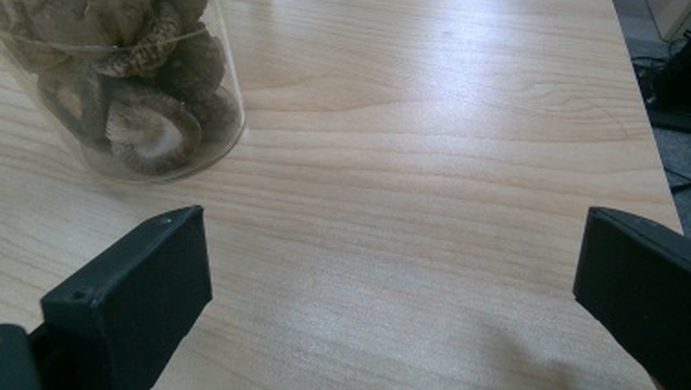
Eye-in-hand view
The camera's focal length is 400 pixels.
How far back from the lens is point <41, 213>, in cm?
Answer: 13.3 cm.
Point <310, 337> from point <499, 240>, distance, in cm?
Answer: That's roughly 6.8 cm.
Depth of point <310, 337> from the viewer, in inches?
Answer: It's roughly 4.3 in from the lens.
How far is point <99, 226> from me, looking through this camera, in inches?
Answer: Looks like 5.1 in.
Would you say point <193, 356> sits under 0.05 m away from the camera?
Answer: No
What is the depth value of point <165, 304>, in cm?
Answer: 7.1 cm.
